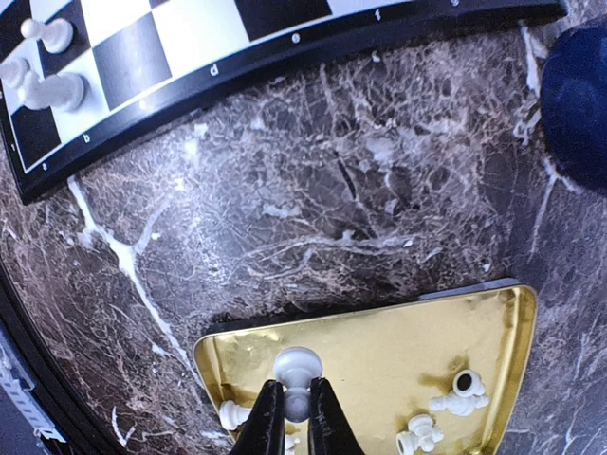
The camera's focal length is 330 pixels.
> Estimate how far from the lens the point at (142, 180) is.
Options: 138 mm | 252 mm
138 mm
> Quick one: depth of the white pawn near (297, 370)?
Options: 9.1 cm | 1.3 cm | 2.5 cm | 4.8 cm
9.1 cm
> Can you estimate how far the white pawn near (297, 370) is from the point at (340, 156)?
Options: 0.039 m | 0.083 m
0.083 m
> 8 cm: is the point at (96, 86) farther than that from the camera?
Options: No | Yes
Yes
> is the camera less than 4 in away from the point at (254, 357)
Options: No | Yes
No
